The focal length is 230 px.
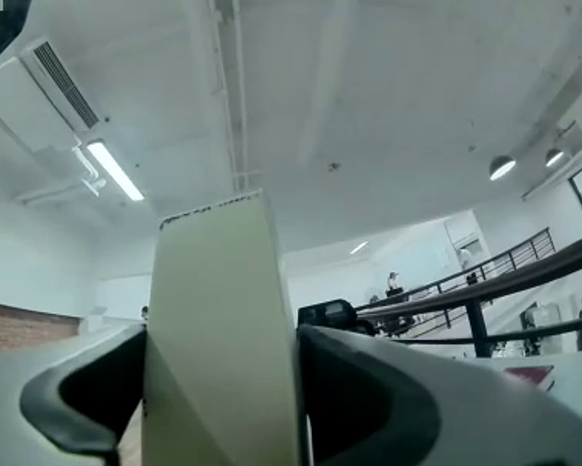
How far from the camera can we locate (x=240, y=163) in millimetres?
3381

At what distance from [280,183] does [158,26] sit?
305.2cm

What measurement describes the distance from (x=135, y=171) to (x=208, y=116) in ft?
4.644

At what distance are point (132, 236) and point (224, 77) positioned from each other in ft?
9.992

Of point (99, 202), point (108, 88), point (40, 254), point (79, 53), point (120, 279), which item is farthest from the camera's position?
point (120, 279)

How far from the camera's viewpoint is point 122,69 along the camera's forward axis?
1.513 metres

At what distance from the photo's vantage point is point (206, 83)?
1965 mm

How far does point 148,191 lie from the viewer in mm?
3186

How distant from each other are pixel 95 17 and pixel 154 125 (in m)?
1.358

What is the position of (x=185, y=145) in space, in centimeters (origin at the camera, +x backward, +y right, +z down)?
(-269.2, -135.8, -117.2)

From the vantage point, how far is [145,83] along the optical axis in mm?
1757

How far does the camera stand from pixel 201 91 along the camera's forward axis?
2107 mm

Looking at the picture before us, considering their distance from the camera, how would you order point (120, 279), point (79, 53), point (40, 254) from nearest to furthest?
point (79, 53), point (40, 254), point (120, 279)

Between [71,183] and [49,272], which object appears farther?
[49,272]

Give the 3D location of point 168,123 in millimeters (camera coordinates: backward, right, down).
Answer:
(-2302, -1409, -1320)

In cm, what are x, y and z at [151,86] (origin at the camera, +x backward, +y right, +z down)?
(-181.4, -136.2, -153.3)

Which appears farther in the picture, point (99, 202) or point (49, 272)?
point (99, 202)

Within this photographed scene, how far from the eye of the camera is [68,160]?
6.105ft

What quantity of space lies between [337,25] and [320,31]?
199 mm

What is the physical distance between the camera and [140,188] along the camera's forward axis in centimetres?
244.3

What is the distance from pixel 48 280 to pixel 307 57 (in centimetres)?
445.2

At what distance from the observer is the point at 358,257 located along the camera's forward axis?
22.839ft
